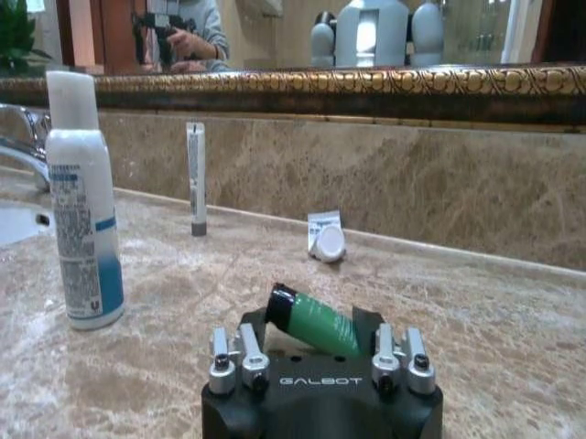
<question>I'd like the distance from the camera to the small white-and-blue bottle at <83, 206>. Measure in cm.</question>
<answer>About 20.9 cm</answer>
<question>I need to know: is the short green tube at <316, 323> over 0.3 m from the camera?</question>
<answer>No</answer>
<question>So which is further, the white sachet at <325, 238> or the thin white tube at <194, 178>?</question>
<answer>The thin white tube</answer>
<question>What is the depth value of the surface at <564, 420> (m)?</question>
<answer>About 0.173 m</answer>
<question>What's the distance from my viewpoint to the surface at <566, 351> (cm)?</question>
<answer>About 22.9 cm</answer>
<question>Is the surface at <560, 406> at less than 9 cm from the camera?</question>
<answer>No</answer>
